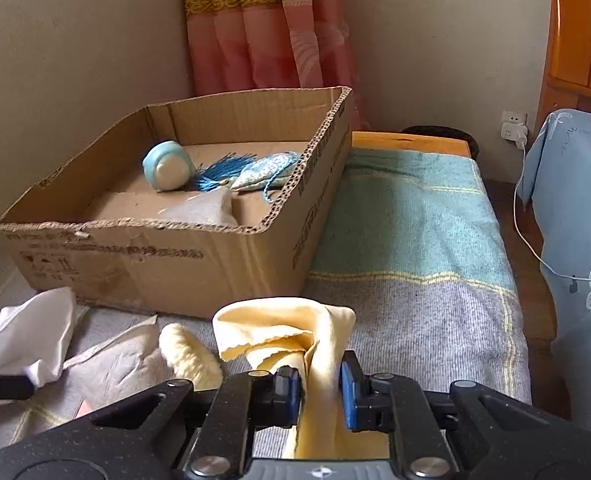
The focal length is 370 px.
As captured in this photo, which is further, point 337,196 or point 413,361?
point 337,196

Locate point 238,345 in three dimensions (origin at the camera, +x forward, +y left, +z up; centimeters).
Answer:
(14.0, 2.2, -4.1)

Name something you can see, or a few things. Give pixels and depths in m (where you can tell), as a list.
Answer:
- white charging cable (530, 246)
- pale yellow cloth (294, 330): 0.135 m

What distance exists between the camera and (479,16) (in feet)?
2.88

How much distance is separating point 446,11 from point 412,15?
109mm

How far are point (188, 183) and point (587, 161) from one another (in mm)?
763

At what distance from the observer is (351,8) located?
0.98m

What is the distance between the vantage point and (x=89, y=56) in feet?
1.69

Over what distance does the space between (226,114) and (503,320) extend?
0.35 meters

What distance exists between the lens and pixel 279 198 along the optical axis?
0.639 ft

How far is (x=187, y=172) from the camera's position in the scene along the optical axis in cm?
33.7

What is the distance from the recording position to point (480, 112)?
1.07 meters

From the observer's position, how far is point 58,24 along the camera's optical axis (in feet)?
1.40

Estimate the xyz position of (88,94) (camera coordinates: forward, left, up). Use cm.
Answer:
(53.4, 35.7, 25.7)

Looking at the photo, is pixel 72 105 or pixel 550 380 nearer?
pixel 72 105

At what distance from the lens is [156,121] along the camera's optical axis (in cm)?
42.8

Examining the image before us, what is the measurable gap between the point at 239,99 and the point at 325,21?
57.9cm

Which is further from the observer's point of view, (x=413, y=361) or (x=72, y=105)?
(x=72, y=105)
